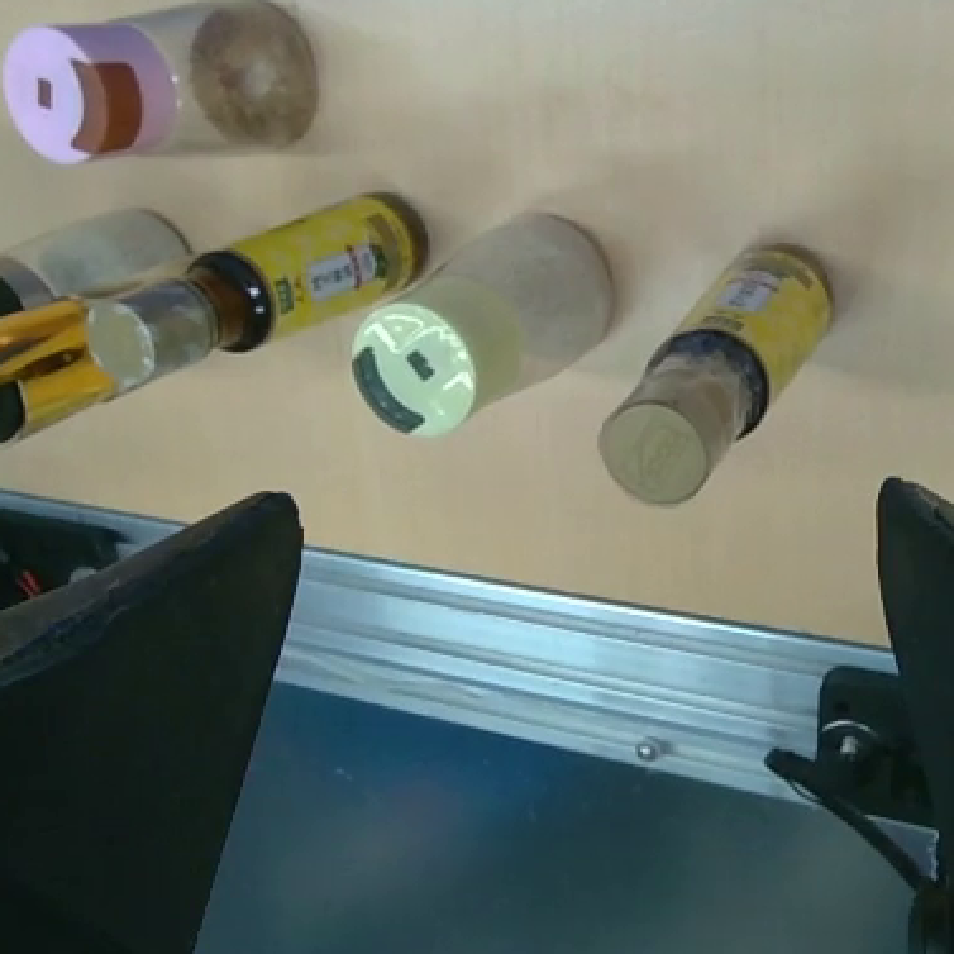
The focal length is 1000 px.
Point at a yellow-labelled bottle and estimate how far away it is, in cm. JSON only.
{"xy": [735, 353], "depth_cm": 28.2}
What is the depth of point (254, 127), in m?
0.41
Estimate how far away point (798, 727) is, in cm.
45.1
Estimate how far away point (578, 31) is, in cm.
37.4
